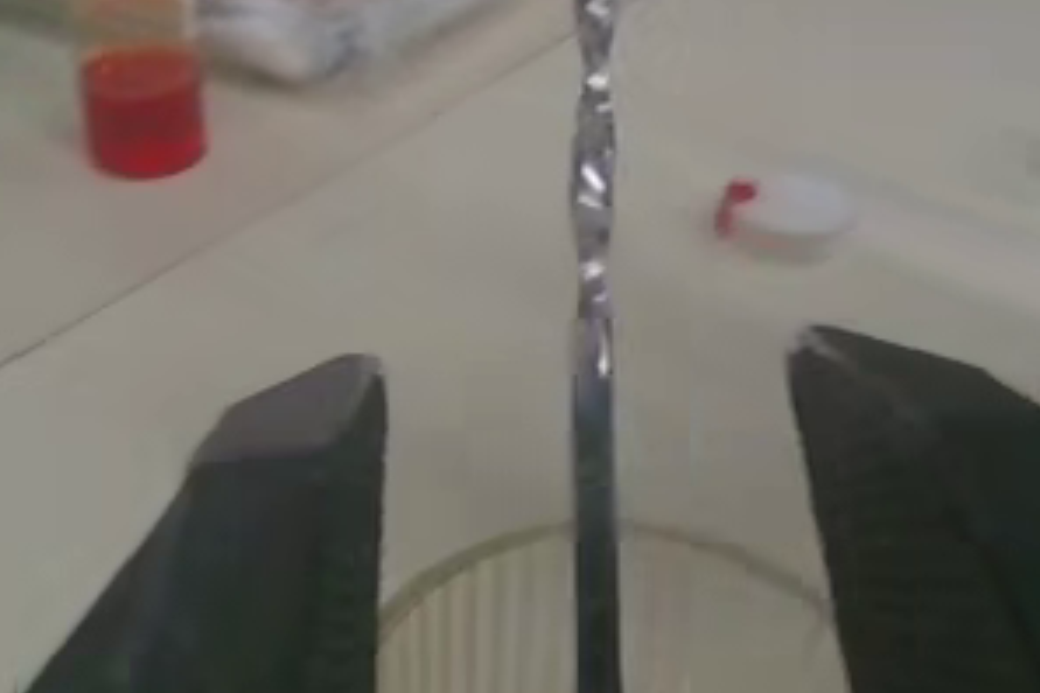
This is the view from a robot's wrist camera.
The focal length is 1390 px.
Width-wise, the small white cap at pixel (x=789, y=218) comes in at 4 centimetres.
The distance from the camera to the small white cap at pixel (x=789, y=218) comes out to 39 centimetres.
